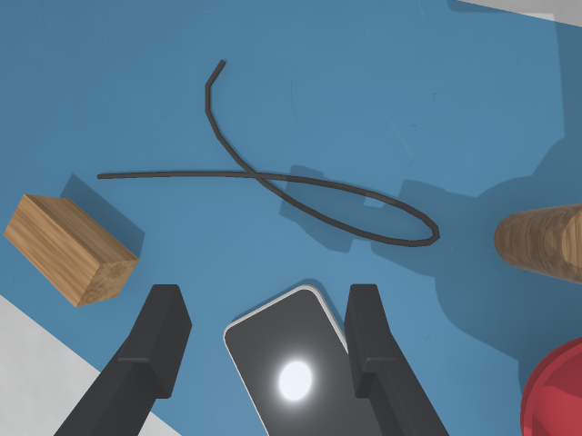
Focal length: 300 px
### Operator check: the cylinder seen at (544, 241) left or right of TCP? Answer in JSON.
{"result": "right"}

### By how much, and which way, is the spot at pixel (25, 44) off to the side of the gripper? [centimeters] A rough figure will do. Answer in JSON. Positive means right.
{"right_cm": -24}

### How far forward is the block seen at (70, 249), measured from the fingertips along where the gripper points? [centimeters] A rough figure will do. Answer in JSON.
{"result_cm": 8}

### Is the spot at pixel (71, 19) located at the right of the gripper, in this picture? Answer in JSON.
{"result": false}

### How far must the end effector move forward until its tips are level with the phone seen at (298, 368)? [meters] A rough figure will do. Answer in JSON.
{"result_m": 0.02}

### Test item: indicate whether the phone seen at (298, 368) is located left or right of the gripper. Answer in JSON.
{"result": "right"}

